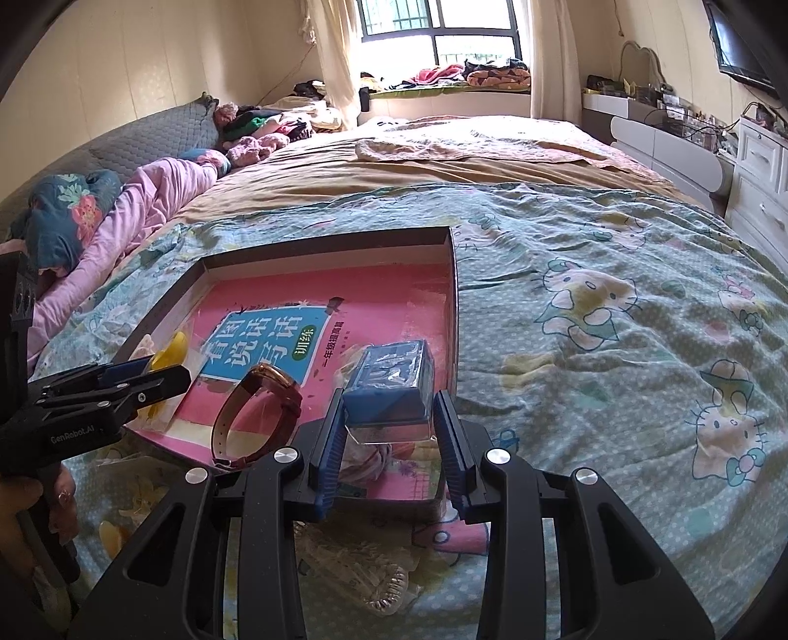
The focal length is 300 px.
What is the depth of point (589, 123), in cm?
163.5
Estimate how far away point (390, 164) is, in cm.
58.6
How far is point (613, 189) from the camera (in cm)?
36.9
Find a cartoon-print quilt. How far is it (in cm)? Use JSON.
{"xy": [622, 332], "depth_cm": 17.2}
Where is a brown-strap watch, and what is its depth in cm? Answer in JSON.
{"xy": [264, 376], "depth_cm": 17.1}
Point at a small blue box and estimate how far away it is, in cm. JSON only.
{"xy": [387, 394], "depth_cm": 10.8}
